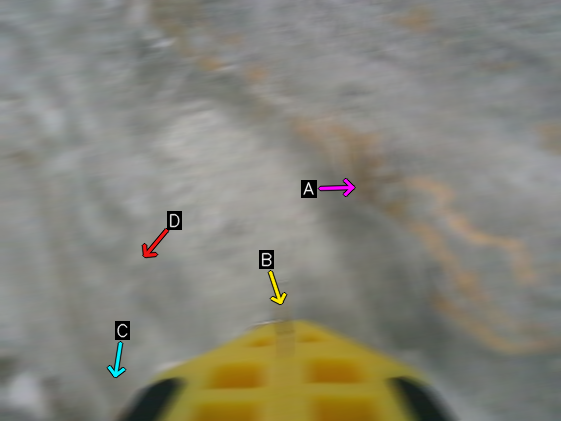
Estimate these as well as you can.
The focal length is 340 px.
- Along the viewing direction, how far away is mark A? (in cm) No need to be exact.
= 10
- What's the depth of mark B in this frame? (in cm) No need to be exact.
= 11
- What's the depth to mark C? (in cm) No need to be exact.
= 12
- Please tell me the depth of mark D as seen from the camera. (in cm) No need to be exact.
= 12
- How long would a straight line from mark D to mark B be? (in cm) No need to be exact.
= 5
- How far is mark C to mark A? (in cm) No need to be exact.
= 11
